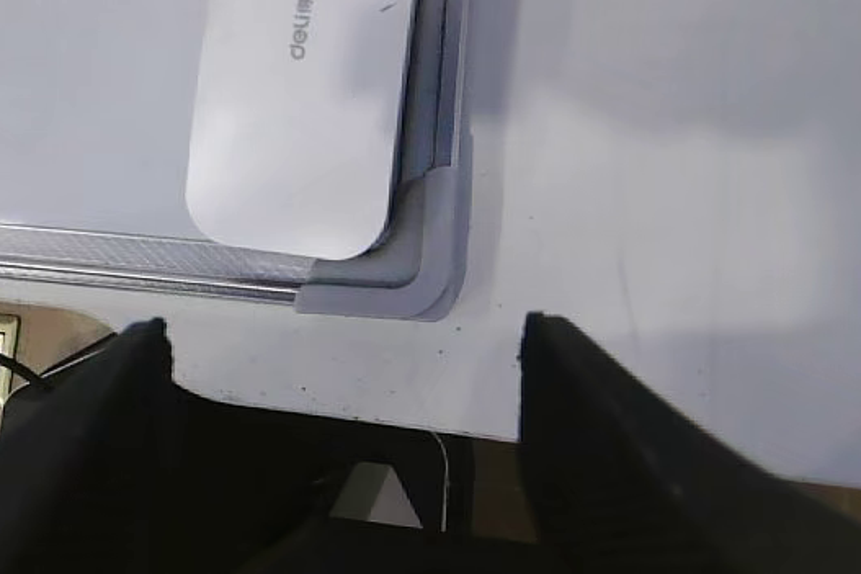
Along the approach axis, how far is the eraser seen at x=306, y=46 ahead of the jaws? Approximately 13.0 centimeters.
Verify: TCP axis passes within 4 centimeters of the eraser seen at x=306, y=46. yes
